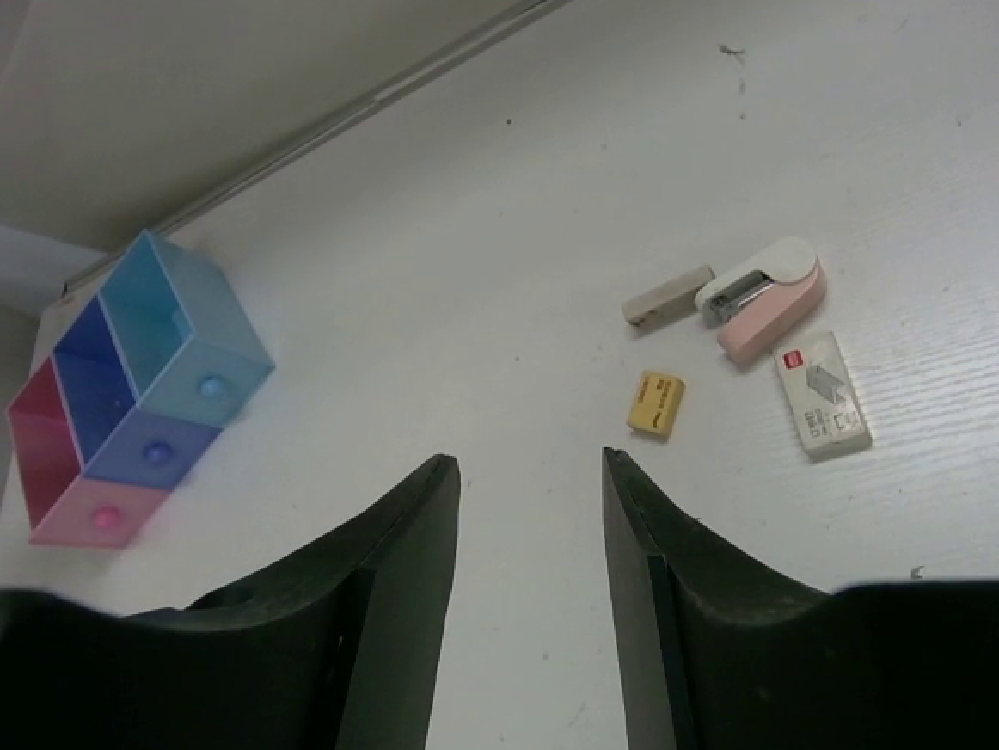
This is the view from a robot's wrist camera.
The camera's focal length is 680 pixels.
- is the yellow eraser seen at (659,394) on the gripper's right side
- Yes.
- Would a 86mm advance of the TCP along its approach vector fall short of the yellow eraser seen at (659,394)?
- Yes.
